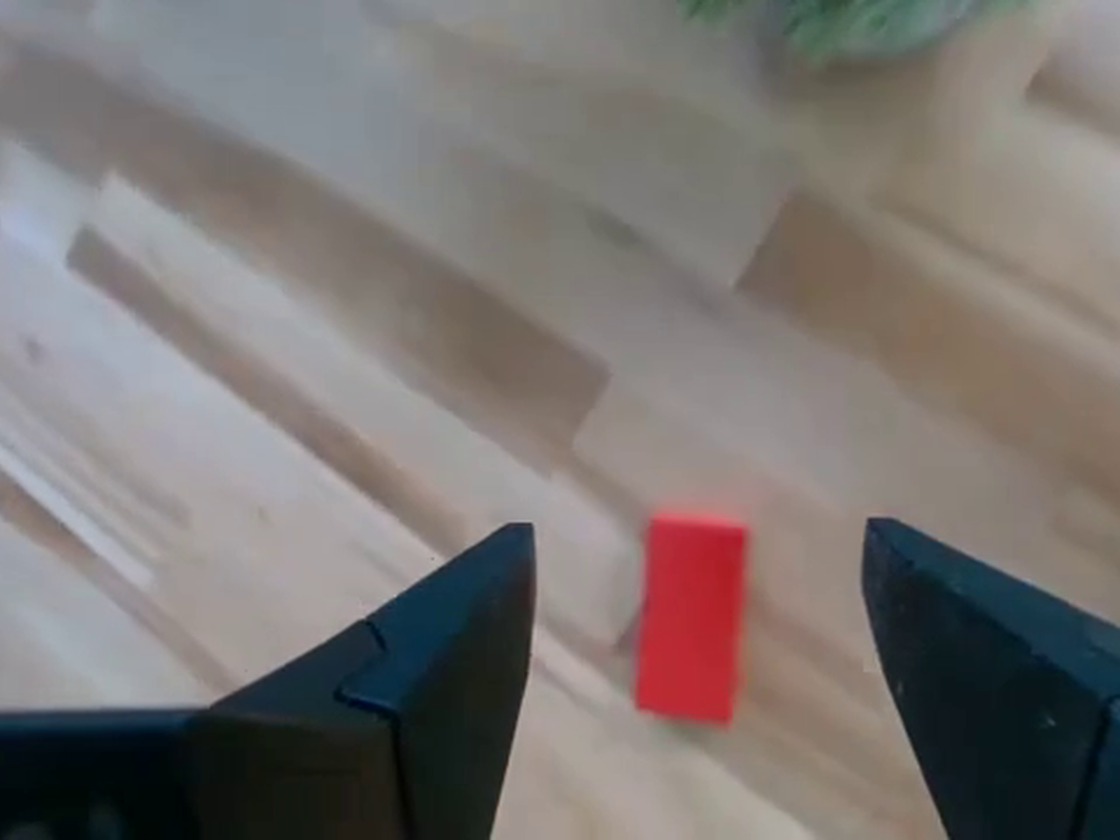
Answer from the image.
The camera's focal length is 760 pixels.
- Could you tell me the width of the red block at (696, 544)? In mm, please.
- 30 mm.
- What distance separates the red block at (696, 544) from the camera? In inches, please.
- 9.0 in.
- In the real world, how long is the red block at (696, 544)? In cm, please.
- 6.0 cm.
